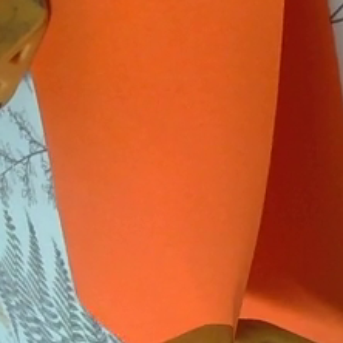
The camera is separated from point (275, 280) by 10.6 centimetres.
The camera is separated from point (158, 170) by 12.4 centimetres.
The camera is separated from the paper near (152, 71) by 11.3 centimetres.
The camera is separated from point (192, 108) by 10.7 centimetres.
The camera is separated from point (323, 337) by 10.3 centimetres.
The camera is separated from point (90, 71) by 13.2 centimetres.
